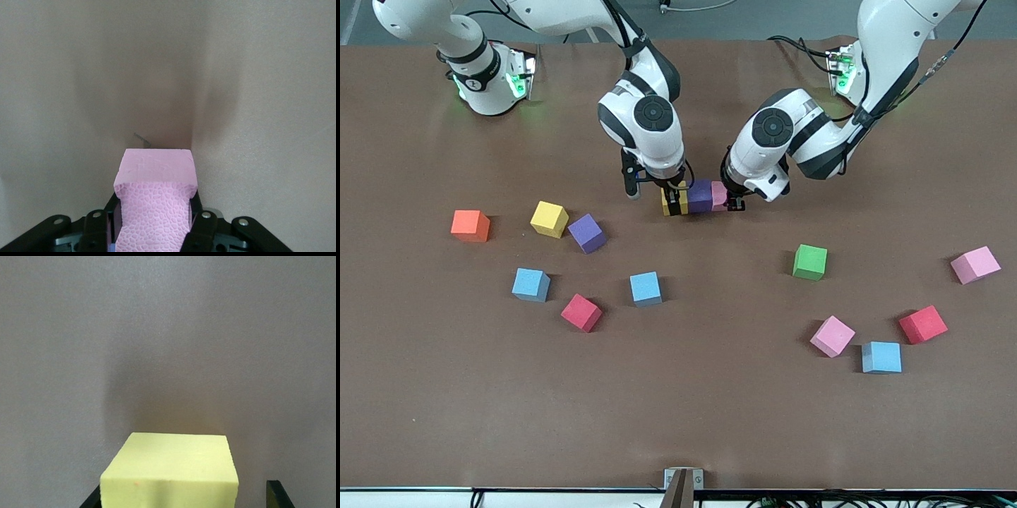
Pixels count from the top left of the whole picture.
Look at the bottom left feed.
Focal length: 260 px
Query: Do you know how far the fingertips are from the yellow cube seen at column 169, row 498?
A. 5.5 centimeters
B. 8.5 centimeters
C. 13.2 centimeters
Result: A
